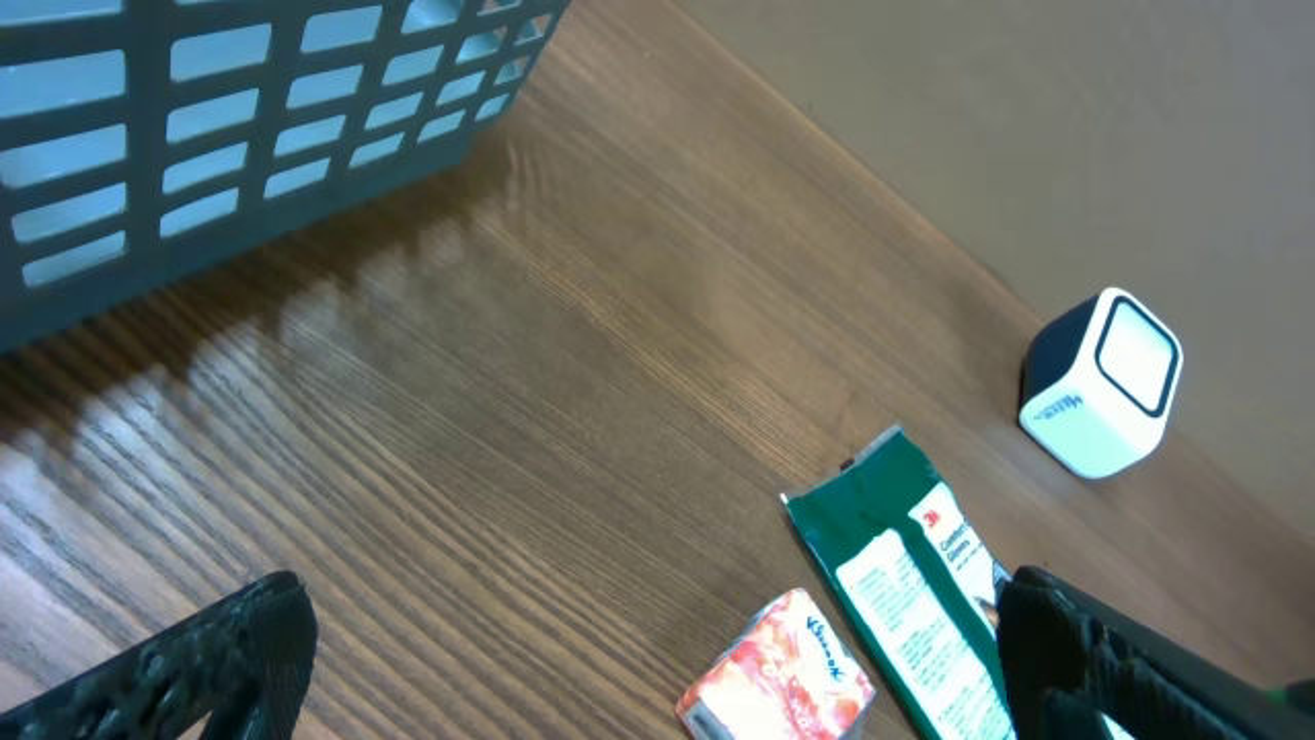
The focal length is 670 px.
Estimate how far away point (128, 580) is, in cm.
20.1
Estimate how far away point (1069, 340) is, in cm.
51.3
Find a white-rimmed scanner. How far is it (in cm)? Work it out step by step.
Pixel: (1102, 368)
Edges: (1045, 328), (1157, 440)
Size in the image = sqrt((1157 - 1045)^2 + (440 - 328)^2) = 158 px
Physical size ≈ 11.7 cm
Depth = focal length * physical size / size in the image = 670 * 11.7 / 158 = 49.6 cm
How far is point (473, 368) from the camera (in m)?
0.298
